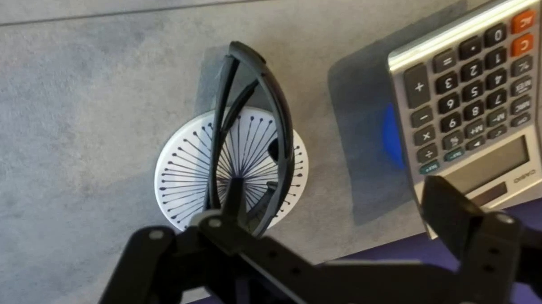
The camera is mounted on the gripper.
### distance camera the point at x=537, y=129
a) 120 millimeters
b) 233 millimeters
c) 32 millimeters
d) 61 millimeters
b) 233 millimeters

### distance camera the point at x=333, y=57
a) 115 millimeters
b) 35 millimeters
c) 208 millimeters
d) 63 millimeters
c) 208 millimeters

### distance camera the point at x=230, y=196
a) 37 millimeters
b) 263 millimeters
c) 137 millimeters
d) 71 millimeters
c) 137 millimeters

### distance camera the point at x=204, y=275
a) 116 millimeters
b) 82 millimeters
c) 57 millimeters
a) 116 millimeters

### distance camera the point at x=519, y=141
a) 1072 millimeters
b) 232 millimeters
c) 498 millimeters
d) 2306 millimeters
b) 232 millimeters

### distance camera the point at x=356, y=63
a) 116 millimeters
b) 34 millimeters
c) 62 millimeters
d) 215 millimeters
d) 215 millimeters

